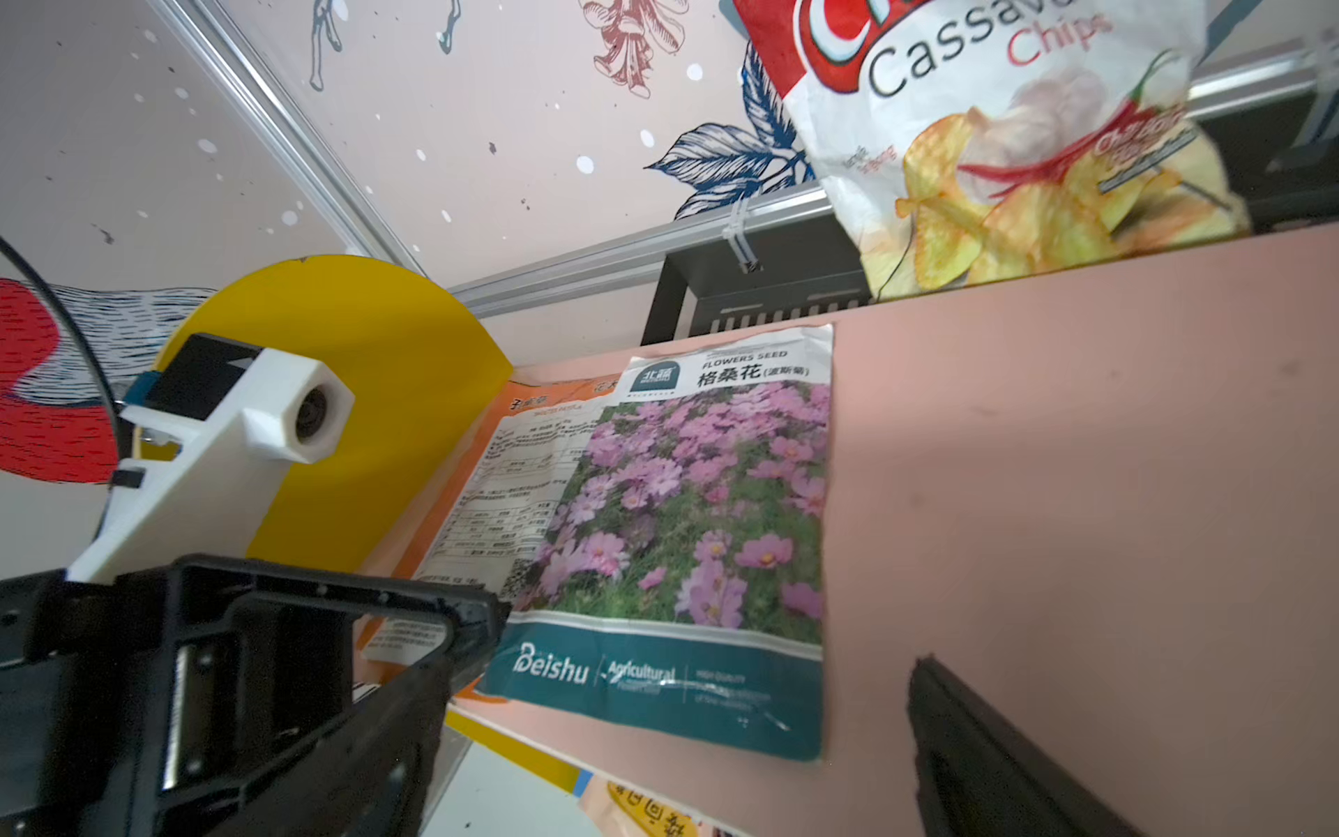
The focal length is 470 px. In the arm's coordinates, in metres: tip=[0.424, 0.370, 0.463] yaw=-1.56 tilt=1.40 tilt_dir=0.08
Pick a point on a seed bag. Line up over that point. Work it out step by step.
Seed bag: at (695, 523)
Spot straight below the gripper: (739, 764)
Error right in the picture ≈ -0.005 m
Error up in the picture ≈ 0.067 m
Picture right, in the arm's axes = (cos(yaw), sin(yaw)) = (cos(-1.56), sin(-1.56)) = (0.011, -1.000)
Picture up, in the arm's axes = (-sin(yaw), cos(yaw)) = (1.000, 0.011)
Move = error right × picture right + error up × picture up = -0.005 × (0.011, -1.000) + 0.067 × (1.000, 0.011) = (0.067, 0.006) m
New position = tip + move = (0.424, 0.370) + (0.067, 0.006) = (0.491, 0.376) m
Length of the move = √(0.067² + 0.006²) = 0.067 m
Lined up to begin with (within 0.02 m)? 0.067 ≥ 0.02, so no
